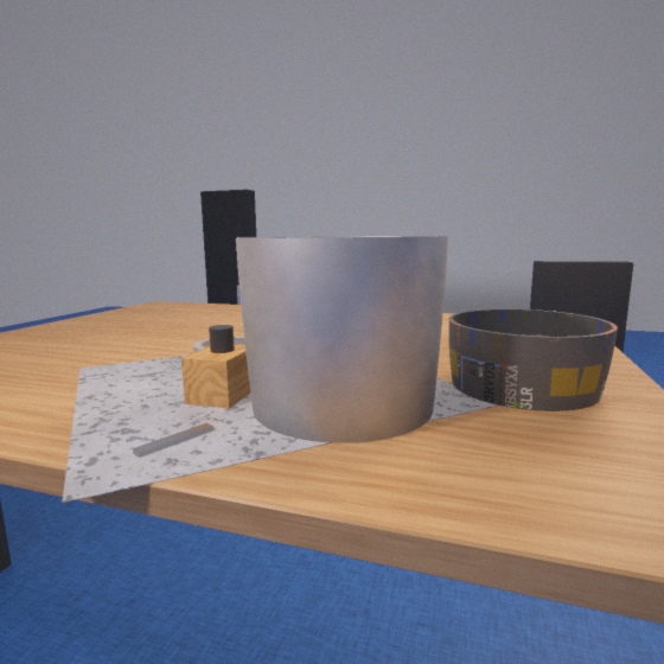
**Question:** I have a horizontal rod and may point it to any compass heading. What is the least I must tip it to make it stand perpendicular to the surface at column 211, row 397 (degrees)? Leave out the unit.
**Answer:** 0

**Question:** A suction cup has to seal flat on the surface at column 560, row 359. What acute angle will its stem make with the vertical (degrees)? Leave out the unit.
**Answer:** 87

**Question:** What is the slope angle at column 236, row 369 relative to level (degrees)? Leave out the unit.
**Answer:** 90

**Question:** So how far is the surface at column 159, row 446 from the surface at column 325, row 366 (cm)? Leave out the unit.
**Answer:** 16.2

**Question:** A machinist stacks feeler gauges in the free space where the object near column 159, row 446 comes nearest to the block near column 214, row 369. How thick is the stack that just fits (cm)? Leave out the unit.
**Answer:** 5.1

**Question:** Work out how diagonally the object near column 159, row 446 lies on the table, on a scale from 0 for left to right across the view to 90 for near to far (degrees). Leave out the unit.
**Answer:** 48

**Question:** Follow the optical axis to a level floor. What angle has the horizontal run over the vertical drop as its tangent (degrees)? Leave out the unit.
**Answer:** 78

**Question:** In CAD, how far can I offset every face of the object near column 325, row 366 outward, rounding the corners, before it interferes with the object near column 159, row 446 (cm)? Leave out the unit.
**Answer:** 4.5

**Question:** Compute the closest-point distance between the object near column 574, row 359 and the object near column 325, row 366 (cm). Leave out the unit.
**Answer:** 3.5

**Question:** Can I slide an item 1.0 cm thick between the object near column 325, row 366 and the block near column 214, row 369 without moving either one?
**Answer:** Yes.

